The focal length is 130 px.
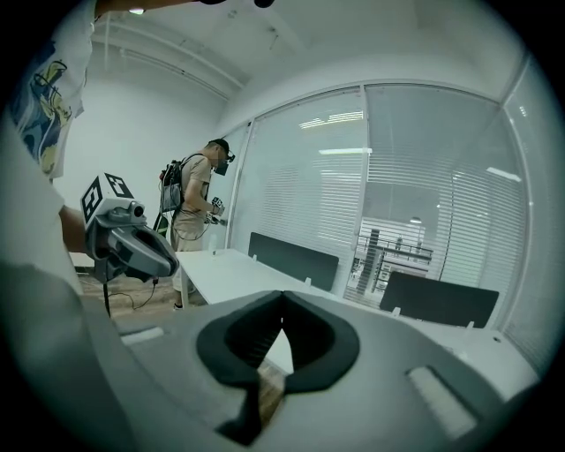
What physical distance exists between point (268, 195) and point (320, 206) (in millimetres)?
491

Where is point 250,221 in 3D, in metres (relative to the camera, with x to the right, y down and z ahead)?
(-0.322, -0.037, 1.264)

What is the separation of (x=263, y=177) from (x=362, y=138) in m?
0.88

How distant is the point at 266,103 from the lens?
51.92 inches

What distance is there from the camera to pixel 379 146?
658 millimetres

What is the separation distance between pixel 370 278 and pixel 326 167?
76.6 centimetres

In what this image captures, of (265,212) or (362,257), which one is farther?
(265,212)

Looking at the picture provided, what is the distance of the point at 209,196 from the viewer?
6.257ft

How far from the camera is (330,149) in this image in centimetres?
85.0

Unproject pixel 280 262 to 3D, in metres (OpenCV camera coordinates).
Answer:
(-0.025, 0.287, 0.991)

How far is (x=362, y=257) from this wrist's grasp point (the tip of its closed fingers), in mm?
750

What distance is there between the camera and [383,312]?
21.29 inches

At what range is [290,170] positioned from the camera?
3.423 feet

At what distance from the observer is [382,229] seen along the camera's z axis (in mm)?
635

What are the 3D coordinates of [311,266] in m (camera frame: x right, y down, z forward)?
(0.182, 0.272, 0.846)

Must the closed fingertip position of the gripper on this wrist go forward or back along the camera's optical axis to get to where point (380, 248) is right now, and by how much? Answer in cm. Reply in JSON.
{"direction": "forward", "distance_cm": 52.3}

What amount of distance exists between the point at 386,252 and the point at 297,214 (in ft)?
2.04

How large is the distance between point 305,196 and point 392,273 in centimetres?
72.8

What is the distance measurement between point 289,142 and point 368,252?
3.490ft

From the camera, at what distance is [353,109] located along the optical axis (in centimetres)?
74.3

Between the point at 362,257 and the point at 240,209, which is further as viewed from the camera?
the point at 240,209

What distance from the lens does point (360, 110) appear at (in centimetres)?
71.4

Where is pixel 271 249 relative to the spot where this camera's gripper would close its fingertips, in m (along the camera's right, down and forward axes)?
(-0.090, 0.143, 0.944)

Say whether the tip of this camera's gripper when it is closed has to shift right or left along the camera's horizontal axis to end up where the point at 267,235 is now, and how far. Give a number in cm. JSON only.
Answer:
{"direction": "left", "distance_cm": 12.6}

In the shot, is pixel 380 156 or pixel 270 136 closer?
pixel 380 156

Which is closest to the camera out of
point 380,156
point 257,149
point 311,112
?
point 380,156

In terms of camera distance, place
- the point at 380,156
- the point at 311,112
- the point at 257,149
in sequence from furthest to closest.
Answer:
the point at 257,149 > the point at 311,112 > the point at 380,156
